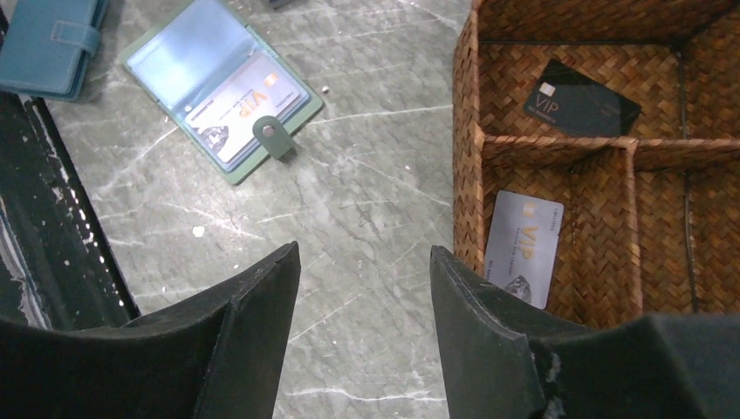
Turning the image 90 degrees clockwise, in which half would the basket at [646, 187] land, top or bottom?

Bottom.

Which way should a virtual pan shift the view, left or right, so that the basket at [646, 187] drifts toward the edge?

Left.

